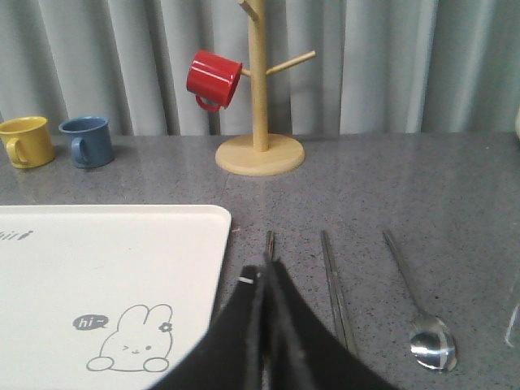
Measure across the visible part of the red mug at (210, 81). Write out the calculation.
True size ≈ 7.1 cm
Opposite edges: (188, 74), (234, 90)
Apparent size = sqrt((234 - 188)^2 + (90 - 74)^2) = 49 px
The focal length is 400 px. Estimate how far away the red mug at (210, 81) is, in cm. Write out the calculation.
Depth = focal length * true size / apparent size = 400 * 7.1 / 49 = 58.0 cm
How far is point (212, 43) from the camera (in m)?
0.716
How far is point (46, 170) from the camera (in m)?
0.650
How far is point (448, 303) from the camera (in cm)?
37.1
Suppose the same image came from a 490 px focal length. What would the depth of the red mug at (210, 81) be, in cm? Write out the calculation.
Depth = focal length * true size / apparent size = 490 * 7.1 / 49 = 71.0 cm
